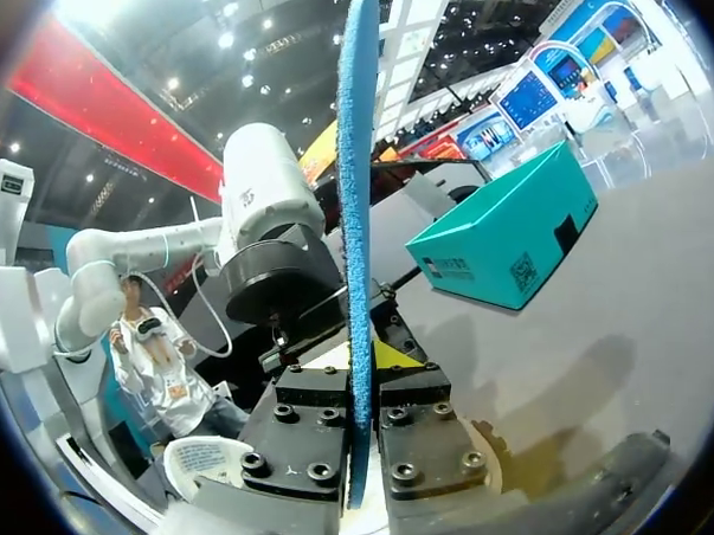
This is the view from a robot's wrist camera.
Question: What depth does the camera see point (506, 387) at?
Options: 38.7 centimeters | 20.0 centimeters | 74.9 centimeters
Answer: 20.0 centimeters

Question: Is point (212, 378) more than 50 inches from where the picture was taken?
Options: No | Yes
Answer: Yes

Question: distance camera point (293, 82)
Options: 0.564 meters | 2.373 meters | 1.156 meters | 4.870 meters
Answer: 4.870 meters

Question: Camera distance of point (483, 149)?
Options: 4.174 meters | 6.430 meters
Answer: 6.430 meters

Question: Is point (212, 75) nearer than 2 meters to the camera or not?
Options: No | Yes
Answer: No

